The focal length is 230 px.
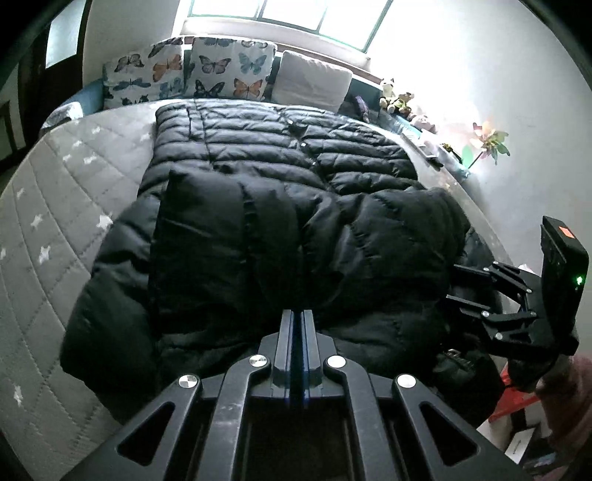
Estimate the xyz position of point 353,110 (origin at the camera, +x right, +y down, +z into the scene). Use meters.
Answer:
(0.571, -1.461, 1.956)

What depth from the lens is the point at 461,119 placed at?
4.707ft

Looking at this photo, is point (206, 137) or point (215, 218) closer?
point (215, 218)

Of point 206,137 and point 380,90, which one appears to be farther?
point 380,90

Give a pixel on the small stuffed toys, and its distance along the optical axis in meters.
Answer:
(398, 99), 1.953 meters

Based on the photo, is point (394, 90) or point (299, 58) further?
point (394, 90)

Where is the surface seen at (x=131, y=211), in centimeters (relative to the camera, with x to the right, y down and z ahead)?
(-12.1, -3.1, 13.4)

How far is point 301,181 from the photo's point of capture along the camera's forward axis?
266 millimetres

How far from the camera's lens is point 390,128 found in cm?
202.3

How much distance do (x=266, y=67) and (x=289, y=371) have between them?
195.5cm

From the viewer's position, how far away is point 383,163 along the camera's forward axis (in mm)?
369

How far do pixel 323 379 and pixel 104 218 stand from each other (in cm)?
28.4

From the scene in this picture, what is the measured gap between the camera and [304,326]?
107 millimetres

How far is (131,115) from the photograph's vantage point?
34.5cm

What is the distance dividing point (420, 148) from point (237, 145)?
754mm

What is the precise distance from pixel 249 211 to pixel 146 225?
73 millimetres

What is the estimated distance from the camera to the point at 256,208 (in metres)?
0.150

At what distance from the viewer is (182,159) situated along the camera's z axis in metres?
0.218

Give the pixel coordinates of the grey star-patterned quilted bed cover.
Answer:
(55, 207)
